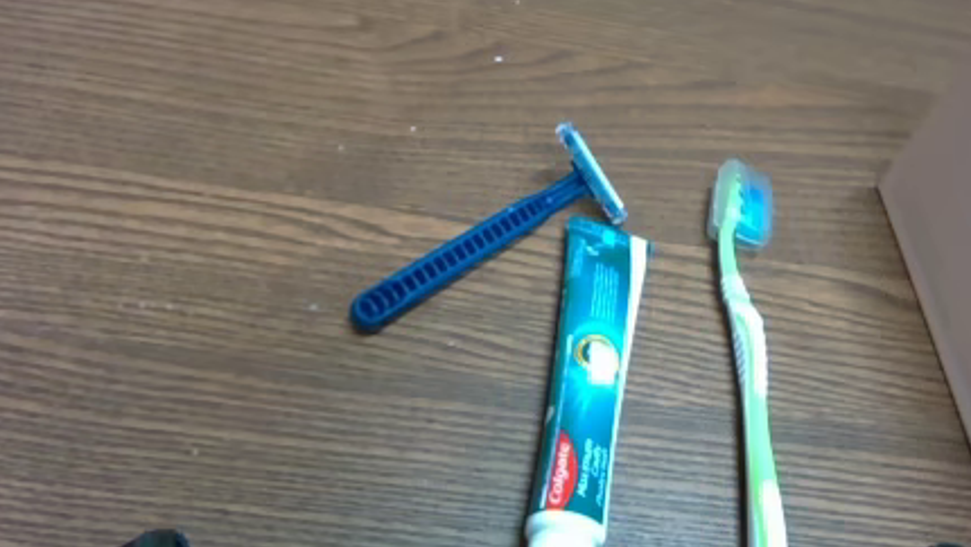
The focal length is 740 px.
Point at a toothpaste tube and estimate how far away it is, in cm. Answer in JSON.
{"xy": [604, 249], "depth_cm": 26.6}
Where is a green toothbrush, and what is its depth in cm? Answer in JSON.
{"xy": [739, 227], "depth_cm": 29.6}
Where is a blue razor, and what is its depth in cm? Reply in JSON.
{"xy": [448, 263], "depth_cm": 25.7}
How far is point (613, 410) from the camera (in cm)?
22.3
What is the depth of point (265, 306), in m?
0.242
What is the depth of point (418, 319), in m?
0.248
